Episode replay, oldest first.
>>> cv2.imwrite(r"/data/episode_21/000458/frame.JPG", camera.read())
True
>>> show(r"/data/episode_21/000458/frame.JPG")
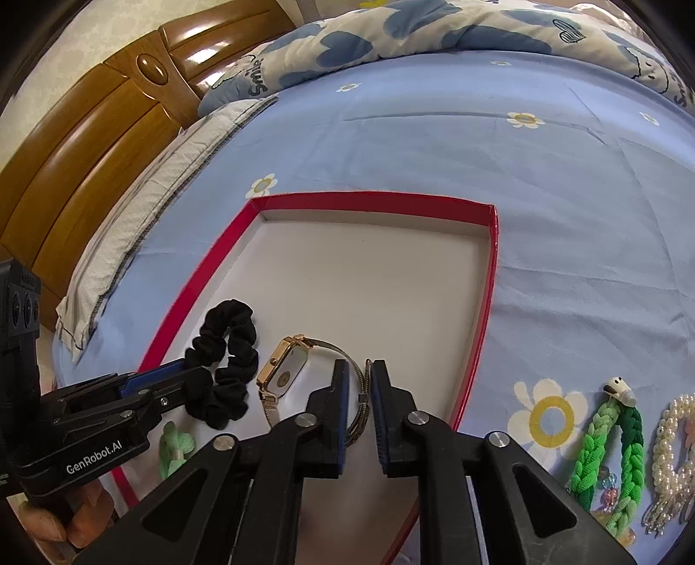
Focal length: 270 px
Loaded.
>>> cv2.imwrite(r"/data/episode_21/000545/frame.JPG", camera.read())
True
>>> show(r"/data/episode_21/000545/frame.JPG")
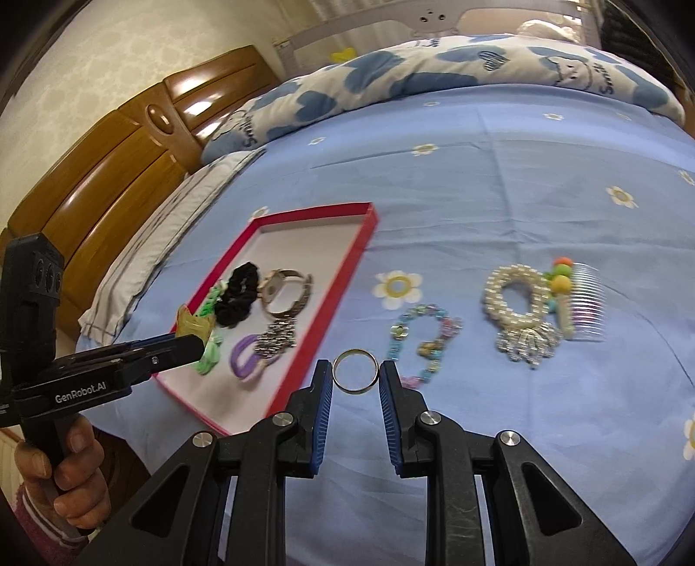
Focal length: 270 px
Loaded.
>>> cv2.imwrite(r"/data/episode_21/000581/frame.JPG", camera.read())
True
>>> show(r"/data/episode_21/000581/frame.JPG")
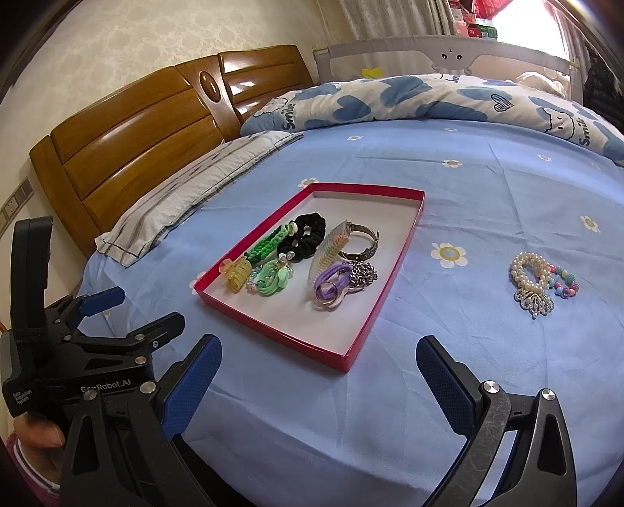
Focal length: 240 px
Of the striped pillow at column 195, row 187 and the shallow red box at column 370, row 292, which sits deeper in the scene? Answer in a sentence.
Depth comparison of the striped pillow at column 195, row 187 and the shallow red box at column 370, row 292: the farther is the striped pillow.
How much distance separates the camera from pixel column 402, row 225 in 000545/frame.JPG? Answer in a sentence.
Relative to the camera, pixel column 402, row 225 in 000545/frame.JPG sits at a depth of 29.8 cm.
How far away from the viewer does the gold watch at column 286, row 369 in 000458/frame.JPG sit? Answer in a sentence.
The estimated depth of the gold watch at column 286, row 369 in 000458/frame.JPG from the camera is 13.8 cm.
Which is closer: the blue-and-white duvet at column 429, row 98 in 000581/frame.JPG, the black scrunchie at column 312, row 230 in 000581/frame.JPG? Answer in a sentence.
Of the blue-and-white duvet at column 429, row 98 in 000581/frame.JPG and the black scrunchie at column 312, row 230 in 000581/frame.JPG, the camera is closer to the black scrunchie.
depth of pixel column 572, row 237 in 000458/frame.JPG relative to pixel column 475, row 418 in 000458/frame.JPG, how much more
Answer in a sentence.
The front-to-back separation from pixel column 475, row 418 in 000458/frame.JPG back to pixel column 572, row 237 in 000458/frame.JPG is 2.3 cm.
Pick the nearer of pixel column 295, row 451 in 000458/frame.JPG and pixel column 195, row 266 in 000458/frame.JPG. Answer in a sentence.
In the depth comparison of pixel column 295, row 451 in 000458/frame.JPG and pixel column 195, row 266 in 000458/frame.JPG, the closer one is pixel column 295, row 451 in 000458/frame.JPG.
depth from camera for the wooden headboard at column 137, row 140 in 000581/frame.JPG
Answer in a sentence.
The camera sees the wooden headboard at column 137, row 140 in 000581/frame.JPG at a depth of 65.4 cm.
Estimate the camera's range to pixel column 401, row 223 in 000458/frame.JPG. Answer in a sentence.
The range from the camera to pixel column 401, row 223 in 000458/frame.JPG is 17.9 cm.
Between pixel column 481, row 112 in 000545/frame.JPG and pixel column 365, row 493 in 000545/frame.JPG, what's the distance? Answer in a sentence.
The distance from pixel column 481, row 112 in 000545/frame.JPG to pixel column 365, row 493 in 000545/frame.JPG is 66.8 cm.
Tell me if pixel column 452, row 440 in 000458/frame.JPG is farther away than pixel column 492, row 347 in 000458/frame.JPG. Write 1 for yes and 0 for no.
0
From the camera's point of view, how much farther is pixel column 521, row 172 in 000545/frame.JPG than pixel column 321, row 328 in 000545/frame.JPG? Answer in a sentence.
Compared with pixel column 321, row 328 in 000545/frame.JPG, pixel column 521, row 172 in 000545/frame.JPG is farther from the lens by 5.0 cm.
